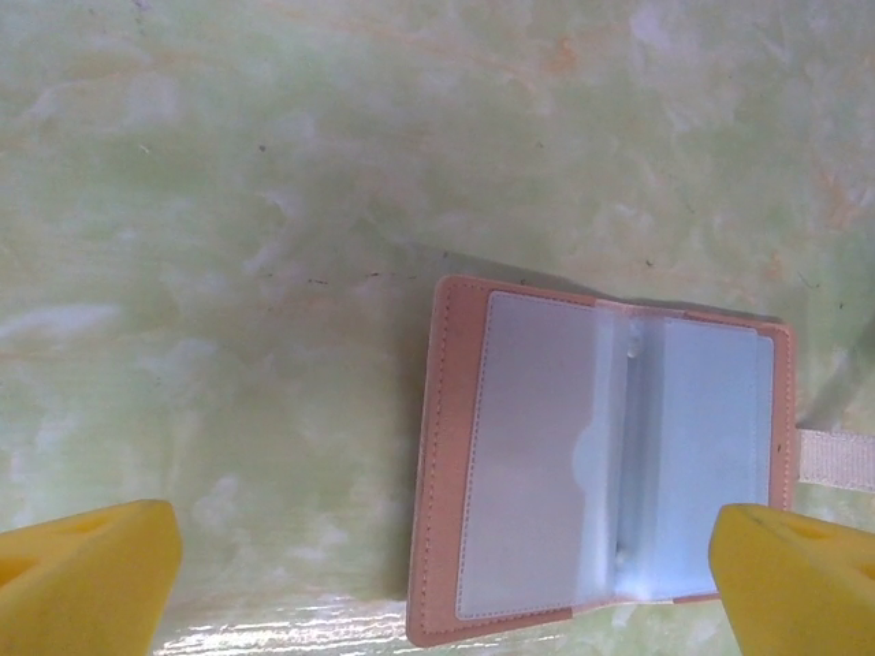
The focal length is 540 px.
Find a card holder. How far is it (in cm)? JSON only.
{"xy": [591, 424], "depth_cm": 17.9}
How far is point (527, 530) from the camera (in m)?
0.17
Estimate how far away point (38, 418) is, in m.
0.13
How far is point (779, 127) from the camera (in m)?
0.22
